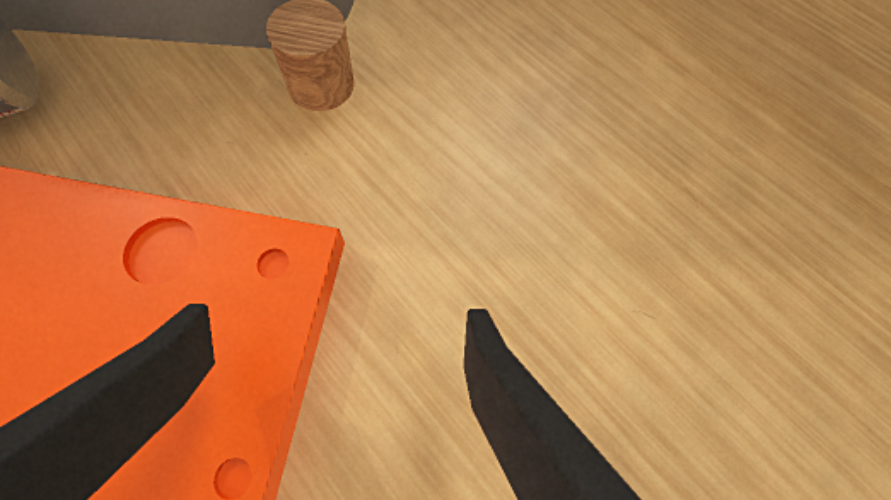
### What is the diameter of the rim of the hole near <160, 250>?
2.7 cm

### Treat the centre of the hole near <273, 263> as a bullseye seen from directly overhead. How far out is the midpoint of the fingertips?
4.4 cm

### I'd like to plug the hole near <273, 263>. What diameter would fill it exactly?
1.2 cm

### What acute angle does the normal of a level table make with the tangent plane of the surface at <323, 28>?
90°

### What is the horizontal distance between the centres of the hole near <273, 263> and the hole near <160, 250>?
4.4 cm

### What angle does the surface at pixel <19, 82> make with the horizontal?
90°

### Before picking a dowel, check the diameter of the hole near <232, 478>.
1.2 cm

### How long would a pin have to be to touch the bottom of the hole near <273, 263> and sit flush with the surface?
0.3 cm

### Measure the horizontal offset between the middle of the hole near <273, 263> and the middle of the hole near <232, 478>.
7.1 cm

